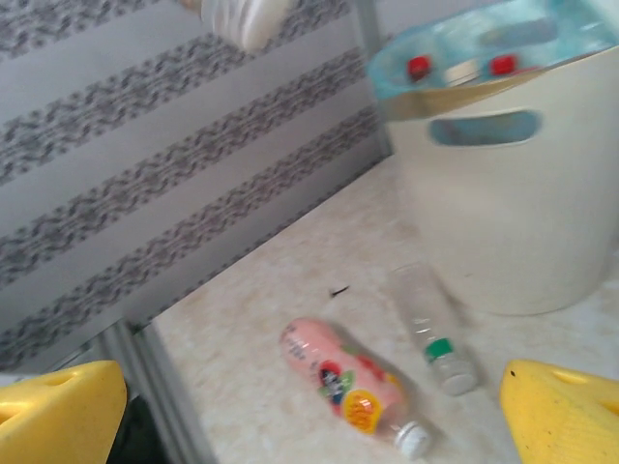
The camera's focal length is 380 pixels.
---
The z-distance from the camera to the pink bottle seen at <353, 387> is 38.7 cm.
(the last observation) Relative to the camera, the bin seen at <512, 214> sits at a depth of 34.6 cm.
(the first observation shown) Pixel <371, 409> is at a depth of 36.8 cm.
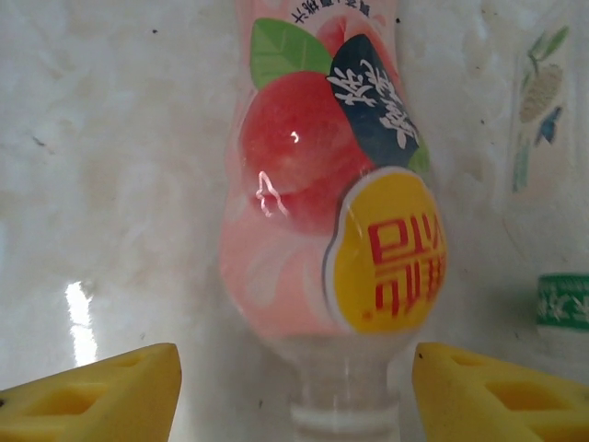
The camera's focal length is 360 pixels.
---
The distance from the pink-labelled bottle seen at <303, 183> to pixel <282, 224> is 1.1 cm.
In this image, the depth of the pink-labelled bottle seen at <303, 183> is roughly 8.8 cm.
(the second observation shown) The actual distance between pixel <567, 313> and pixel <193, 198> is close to 14.2 cm.
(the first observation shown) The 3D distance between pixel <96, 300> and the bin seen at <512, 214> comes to 67.5 cm.
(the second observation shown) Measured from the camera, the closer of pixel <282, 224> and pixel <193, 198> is pixel <282, 224>.
